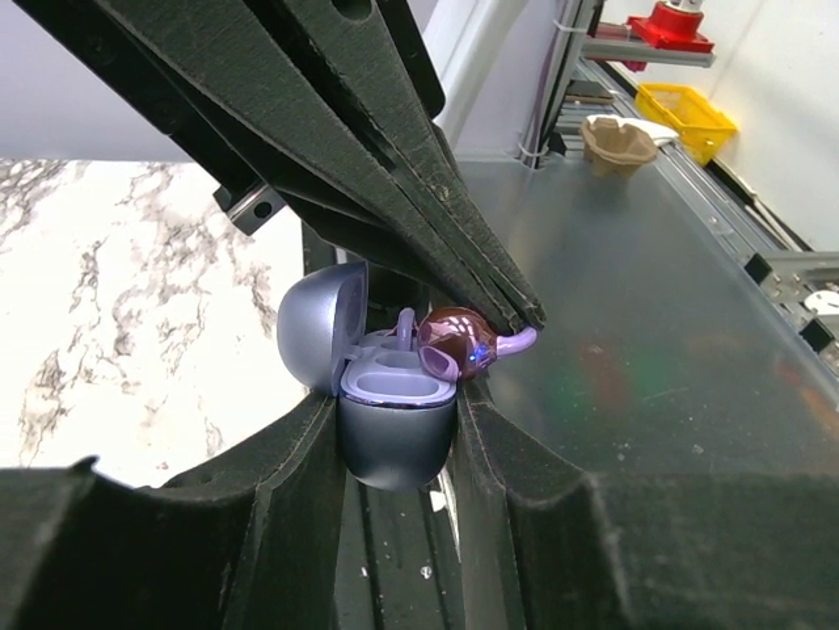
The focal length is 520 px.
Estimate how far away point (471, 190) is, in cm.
67.6
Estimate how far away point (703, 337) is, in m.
0.547
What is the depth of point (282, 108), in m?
0.104
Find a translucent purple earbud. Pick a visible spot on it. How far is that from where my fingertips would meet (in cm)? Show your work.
Where the fingertips would meet: at (401, 386), depth ≈ 14.9 cm
Translucent purple earbud: at (459, 344), depth ≈ 11.6 cm
Ahead = object depth − fingertip depth = 11.6 − 14.9 = -3.3 cm
Right of the fingertips ≈ 1.5 cm
Down from the fingertips ≈ -1.4 cm
Distance = √(ahead² + right² + down²) = √((-3.3)² + 1.5² + (-1.4)²) = 3.9 cm
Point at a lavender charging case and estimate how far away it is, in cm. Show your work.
Pixel: (397, 419)
Edge pixels: (309, 275), (433, 478)
Span in pixels = √((433 − 309)² + (478 − 275)²) = 238 px
Actual span ≈ 5.4 cm
Depth = focal length × actual span ÷ span in pixels = 520 × 5.4 ÷ 238 = 11.8 cm
